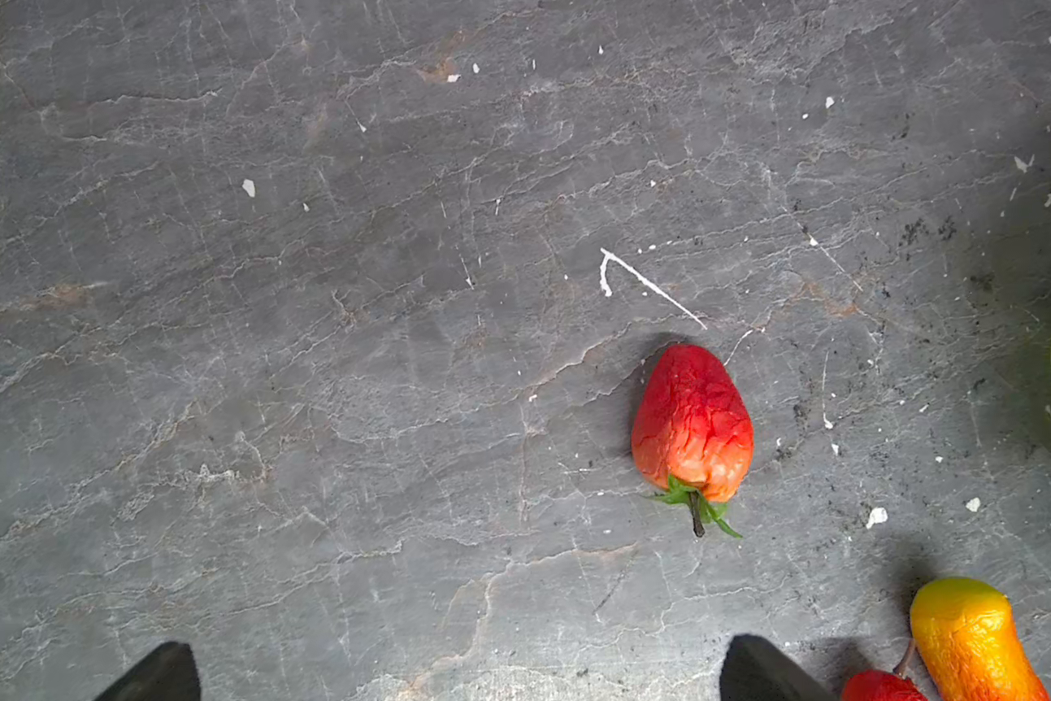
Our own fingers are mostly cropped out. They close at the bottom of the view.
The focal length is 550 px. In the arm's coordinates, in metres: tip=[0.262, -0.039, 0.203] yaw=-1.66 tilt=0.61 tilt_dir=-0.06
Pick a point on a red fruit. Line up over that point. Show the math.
Red fruit: at (693, 434)
Going straight down, the gripper lands at: (465, 531)
Offset right in the picture ≈ 0.104 m
Offset up in the picture ≈ 0.044 m
Picture right, in the arm's axes = (cos(yaw), sin(yaw)) = (cos(-1.66), sin(-1.66)) = (-0.089, -0.996)
Picture up, in the arm's axes = (-sin(yaw), cos(yaw)) = (0.996, -0.089)
Move = offset right * picture right + offset up * picture up = 0.104 * (-0.089, -0.996) + 0.044 * (0.996, -0.089) = (0.035, -0.107) m
New position = tip + move = (0.262, -0.039) + (0.035, -0.107) = (0.297, -0.146) m
Length of the move = sqrt(0.035^2 + (-0.107)^2) = 0.113 m
Lined up before the move (within 0.02 m)? 0.113 >= 0.02, so no
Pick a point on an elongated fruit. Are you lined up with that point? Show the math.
Elongated fruit: at (964, 627)
Going straight down, the gripper lands at: (465, 531)
Offset right in the picture ≈ 0.232 m
Offset up in the picture ≈ -0.039 m
Picture right, in the arm's axes = (cos(yaw), sin(yaw)) = (cos(-1.66), sin(-1.66)) = (-0.089, -0.996)
Picture up, in the arm's axes = (-sin(yaw), cos(yaw)) = (0.996, -0.089)
Move = offset right * picture right + offset up * picture up = 0.232 * (-0.089, -0.996) + (-0.039) * (0.996, -0.089) = (-0.059, -0.228) m
New position = tip + move = (0.262, -0.039) + (-0.059, -0.228) = (0.203, -0.267) m
Length of the move = sqrt((-0.059)^2 + (-0.228)^2) = 0.236 m
Lined up (within 0.02 m)? 0.236 >= 0.02, so no
